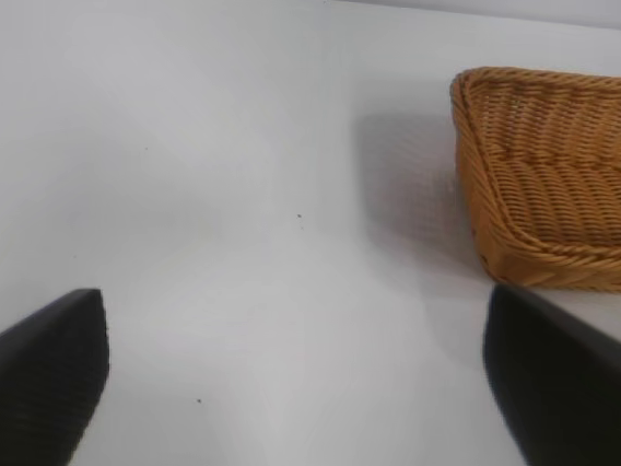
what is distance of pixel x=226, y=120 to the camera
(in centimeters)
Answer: About 51.6 centimeters from the camera.
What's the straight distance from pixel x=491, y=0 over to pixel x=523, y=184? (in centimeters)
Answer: Best guess: 28.3 centimeters.
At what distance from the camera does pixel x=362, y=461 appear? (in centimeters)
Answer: The depth is 35.9 centimeters.
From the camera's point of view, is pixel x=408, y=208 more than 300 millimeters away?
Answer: Yes.
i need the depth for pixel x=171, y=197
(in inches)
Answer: That's 18.0 inches.
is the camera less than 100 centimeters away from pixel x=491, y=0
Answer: Yes.
